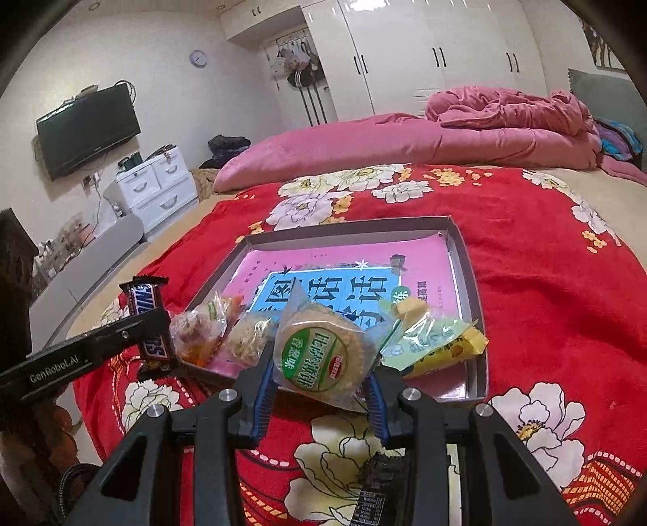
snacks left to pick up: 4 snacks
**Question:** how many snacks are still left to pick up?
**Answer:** there are 4 snacks left to pick up.

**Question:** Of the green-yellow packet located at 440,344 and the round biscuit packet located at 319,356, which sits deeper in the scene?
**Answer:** green-yellow packet

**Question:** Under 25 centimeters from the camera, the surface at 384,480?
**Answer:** Yes.

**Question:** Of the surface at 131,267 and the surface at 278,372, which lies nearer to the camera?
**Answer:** surface at 278,372

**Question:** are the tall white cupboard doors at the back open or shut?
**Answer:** the tall white cupboard doors are shut.

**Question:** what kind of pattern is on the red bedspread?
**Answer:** it has a floral pattern with big pale flowers.

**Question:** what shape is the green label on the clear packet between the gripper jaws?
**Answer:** round, like a circle

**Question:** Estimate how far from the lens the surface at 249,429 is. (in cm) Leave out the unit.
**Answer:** 6.5

